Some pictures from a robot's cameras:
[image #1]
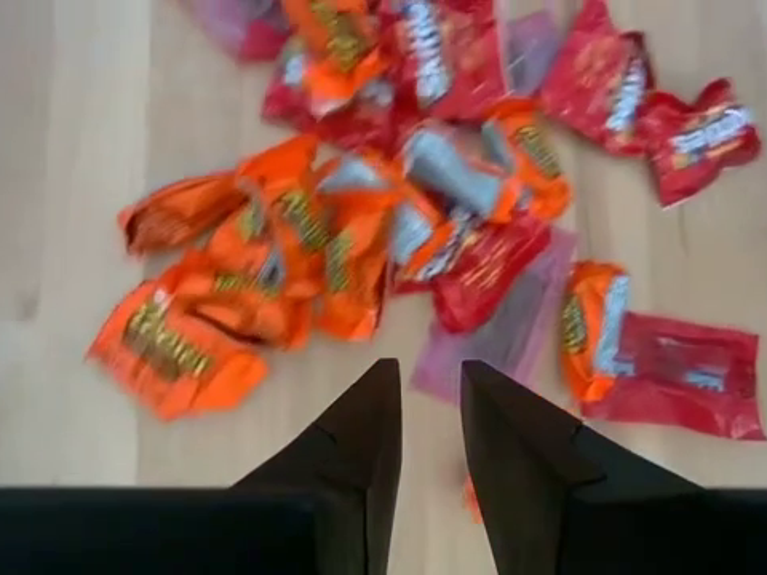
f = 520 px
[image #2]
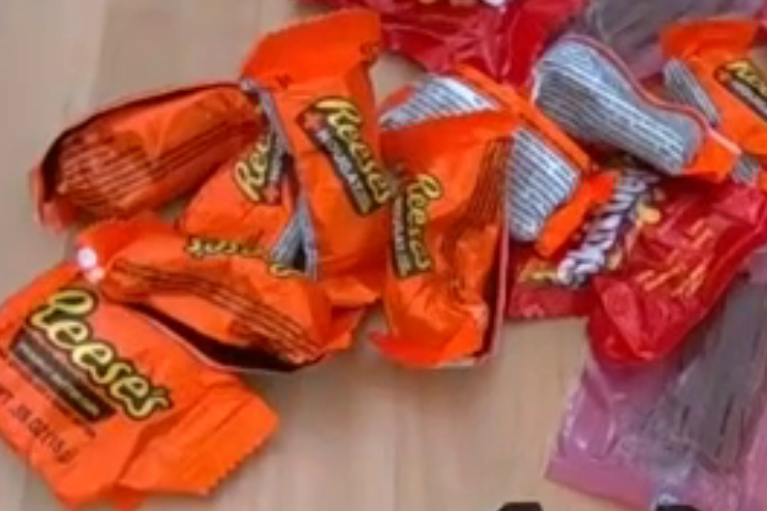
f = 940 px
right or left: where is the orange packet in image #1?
right

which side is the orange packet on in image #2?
left

